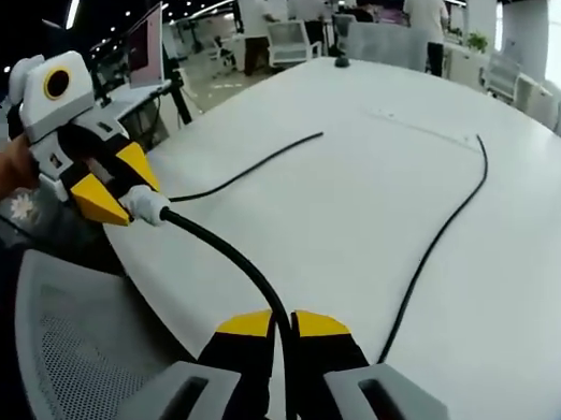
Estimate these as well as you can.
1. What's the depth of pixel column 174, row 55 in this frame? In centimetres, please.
Around 412.9 centimetres.
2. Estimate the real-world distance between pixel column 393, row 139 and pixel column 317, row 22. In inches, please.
I get 105.8 inches.
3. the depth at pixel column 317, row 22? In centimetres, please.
Close to 203.5 centimetres.
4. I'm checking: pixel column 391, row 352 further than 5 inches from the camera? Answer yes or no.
yes
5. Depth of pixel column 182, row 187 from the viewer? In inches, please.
Roughly 15.9 inches.
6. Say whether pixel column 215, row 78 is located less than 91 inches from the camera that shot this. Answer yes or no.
no
